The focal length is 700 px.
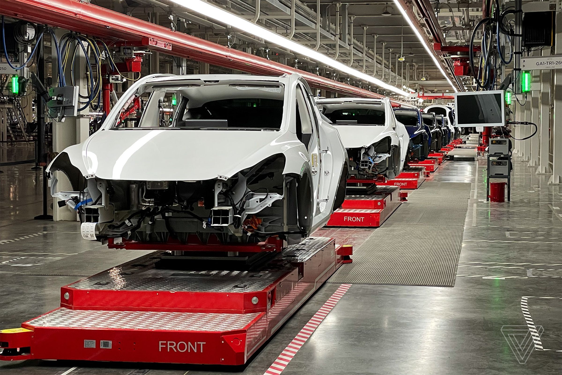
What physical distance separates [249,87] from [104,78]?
16.8ft

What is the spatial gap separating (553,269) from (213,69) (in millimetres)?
23582

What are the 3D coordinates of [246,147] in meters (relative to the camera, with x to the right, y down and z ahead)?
(-0.23, -0.27, 4.72)

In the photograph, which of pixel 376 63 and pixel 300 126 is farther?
pixel 376 63

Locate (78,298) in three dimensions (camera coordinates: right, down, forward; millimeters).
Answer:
(-1348, 733, 4660)

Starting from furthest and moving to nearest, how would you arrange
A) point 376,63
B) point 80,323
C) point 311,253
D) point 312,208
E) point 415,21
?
point 376,63, point 415,21, point 311,253, point 312,208, point 80,323

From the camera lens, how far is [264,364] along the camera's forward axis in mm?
4184

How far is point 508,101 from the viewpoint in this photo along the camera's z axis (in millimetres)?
13953

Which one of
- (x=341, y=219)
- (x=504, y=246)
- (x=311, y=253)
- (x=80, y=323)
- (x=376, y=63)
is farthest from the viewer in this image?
(x=376, y=63)

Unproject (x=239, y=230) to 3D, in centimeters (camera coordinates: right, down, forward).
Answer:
(-28, 29, 467)

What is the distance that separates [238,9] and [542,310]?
40.2 ft

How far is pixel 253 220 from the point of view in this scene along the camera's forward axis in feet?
16.0

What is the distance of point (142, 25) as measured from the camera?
9602mm

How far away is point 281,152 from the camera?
15.4 feet

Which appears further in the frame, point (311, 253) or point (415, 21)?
point (415, 21)

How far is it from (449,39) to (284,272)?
755 inches

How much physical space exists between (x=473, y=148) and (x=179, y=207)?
34689 mm

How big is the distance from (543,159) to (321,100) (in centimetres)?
993

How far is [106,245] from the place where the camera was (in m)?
8.61

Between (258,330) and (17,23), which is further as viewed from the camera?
(17,23)

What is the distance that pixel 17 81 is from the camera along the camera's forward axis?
431 inches

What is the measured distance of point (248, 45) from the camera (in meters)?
21.2

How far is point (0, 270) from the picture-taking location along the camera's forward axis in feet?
23.2
